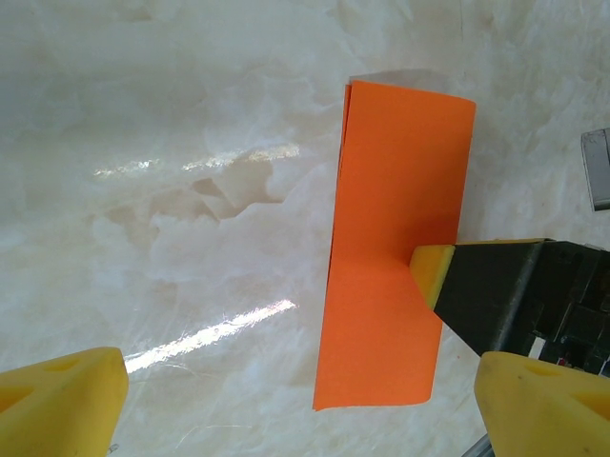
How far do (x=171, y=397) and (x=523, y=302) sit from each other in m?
0.16

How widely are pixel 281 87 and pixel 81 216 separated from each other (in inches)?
4.08

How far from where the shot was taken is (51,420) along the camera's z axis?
0.07 m

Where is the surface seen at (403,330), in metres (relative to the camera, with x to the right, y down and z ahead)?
(0.072, 0.068, 0.258)

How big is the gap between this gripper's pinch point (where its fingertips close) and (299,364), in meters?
0.12

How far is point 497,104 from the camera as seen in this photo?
0.28 m

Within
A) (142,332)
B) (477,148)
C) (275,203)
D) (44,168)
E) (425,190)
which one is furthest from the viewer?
(477,148)

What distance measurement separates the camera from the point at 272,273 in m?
0.19

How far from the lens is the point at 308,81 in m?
0.18

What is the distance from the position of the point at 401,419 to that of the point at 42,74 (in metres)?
0.29

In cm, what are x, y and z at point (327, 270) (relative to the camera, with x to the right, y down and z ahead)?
(1.6, 2.2, 21.2)

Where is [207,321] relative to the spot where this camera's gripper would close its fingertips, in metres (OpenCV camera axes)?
(-0.044, 0.008, 0.083)

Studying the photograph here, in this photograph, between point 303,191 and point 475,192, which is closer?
point 303,191

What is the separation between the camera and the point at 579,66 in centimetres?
34.3

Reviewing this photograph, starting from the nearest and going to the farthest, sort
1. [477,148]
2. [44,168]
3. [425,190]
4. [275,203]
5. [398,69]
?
1. [44,168]
2. [275,203]
3. [398,69]
4. [425,190]
5. [477,148]

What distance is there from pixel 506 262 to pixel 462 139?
0.13m

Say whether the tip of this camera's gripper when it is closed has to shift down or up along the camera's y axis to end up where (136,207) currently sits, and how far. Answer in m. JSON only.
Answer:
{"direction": "up", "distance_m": 0.044}

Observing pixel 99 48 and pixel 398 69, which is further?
pixel 398 69

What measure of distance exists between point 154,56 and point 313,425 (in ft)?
0.70

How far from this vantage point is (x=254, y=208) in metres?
0.18

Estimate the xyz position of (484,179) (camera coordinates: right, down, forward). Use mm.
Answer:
(142, -40, 285)

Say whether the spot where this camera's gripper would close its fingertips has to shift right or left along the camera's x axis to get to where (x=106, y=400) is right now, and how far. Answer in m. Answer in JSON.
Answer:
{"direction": "left", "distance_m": 0.045}

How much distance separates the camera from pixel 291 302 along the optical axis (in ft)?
0.66

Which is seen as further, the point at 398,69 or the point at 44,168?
the point at 398,69

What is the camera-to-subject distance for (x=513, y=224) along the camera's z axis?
321 millimetres

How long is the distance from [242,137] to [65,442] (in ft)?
0.43

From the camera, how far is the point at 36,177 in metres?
0.13
